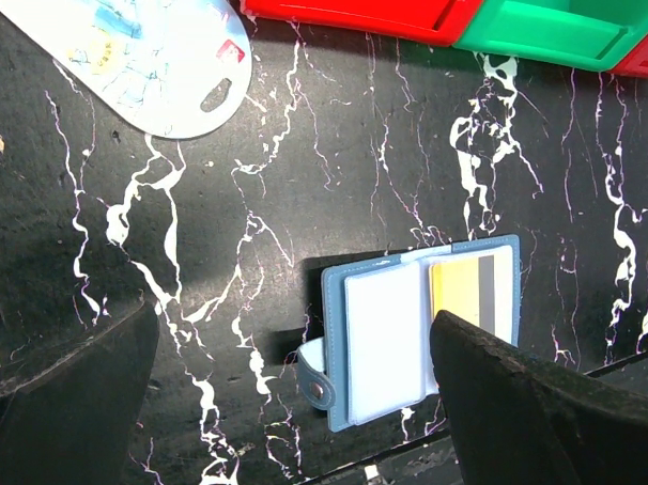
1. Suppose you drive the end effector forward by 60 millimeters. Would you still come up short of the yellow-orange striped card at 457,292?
Yes.
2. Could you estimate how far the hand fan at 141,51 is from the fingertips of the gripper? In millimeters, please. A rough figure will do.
Close to 160 millimeters.
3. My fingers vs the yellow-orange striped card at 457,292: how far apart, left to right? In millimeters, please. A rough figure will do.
Looks like 106 millimeters to the right.
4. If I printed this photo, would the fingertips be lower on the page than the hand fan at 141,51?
Yes.
